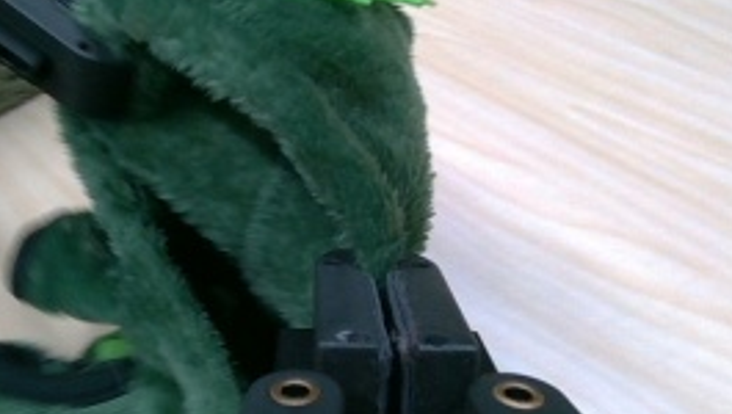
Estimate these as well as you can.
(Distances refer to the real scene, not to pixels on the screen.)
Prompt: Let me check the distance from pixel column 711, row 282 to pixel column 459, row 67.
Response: The actual distance between pixel column 711, row 282 and pixel column 459, row 67 is close to 160 mm.

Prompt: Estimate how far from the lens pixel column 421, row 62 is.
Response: The camera's distance to pixel column 421, row 62 comes out to 333 mm.

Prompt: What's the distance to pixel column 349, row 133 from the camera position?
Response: The camera's distance to pixel column 349, row 133 comes out to 106 mm.

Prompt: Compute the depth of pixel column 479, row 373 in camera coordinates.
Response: Relative to the camera, pixel column 479, row 373 sits at a depth of 77 mm.

